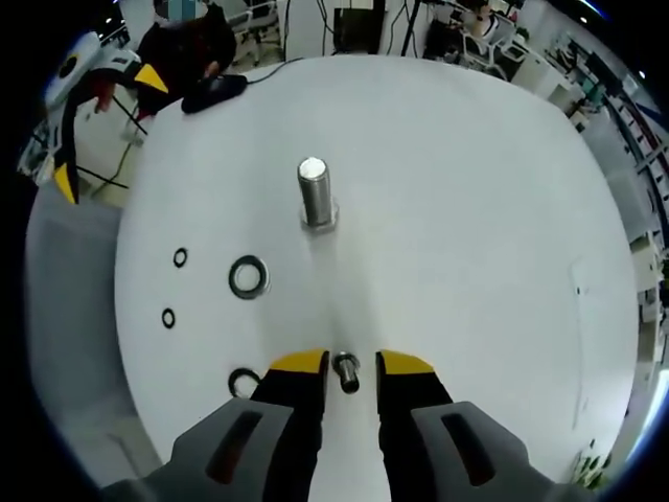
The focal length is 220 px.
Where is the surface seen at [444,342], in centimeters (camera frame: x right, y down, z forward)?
(8.2, 6.9, 15.4)

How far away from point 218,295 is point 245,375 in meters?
0.068

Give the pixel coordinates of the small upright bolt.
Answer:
(345, 372)

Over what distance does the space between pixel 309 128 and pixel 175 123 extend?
228 millimetres

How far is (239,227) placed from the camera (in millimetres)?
176

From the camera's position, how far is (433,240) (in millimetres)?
178

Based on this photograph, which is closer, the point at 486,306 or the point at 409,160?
the point at 486,306

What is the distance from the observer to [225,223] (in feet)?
0.580

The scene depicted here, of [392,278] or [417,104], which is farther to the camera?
[417,104]

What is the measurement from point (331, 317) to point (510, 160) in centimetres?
30.0

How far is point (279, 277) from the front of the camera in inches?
6.51

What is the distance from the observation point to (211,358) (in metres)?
0.145

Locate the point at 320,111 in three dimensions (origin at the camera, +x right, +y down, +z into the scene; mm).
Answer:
(-25, -168, 218)

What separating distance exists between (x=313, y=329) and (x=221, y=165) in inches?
7.33

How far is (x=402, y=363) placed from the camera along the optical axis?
0.288 feet

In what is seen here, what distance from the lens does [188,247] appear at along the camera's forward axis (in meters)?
0.170

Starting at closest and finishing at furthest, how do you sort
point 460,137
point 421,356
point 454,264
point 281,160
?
point 421,356, point 454,264, point 281,160, point 460,137

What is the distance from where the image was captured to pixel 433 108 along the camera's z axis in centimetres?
23.2

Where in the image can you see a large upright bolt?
(315, 191)
